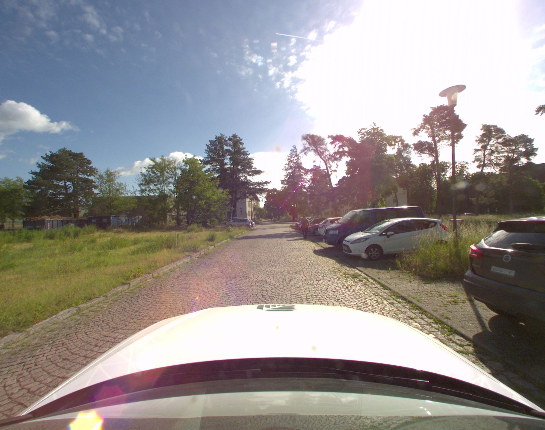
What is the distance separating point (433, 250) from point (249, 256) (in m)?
6.23

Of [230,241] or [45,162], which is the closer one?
[230,241]

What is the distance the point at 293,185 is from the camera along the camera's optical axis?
77.2 meters

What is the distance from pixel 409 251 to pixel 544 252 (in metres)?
5.03

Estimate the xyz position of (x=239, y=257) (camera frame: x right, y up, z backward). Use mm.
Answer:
(-1280, -1644, -9143)

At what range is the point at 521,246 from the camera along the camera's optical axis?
2.83 m

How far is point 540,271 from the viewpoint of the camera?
2.55 metres

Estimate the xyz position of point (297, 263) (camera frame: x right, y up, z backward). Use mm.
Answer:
(867, -1630, -8039)

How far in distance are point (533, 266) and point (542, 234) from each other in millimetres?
970

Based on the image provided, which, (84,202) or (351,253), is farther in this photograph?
(84,202)

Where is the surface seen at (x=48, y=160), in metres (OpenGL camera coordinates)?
(-51.08, 12.16, -53.72)

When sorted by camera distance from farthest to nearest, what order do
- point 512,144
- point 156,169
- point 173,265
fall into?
point 512,144, point 156,169, point 173,265

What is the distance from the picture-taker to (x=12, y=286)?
5681 mm

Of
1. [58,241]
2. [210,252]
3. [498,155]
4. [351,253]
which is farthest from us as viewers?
[498,155]

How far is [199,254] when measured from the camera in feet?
35.8

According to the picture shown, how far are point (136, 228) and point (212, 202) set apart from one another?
10413 millimetres

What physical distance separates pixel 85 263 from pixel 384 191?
1768 inches

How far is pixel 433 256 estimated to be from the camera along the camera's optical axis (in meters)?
6.60

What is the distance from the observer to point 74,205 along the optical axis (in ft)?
198

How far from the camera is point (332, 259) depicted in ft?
29.4

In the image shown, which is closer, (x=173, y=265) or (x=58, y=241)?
(x=173, y=265)

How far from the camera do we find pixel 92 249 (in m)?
11.4

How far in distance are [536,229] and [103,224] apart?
31.6 meters
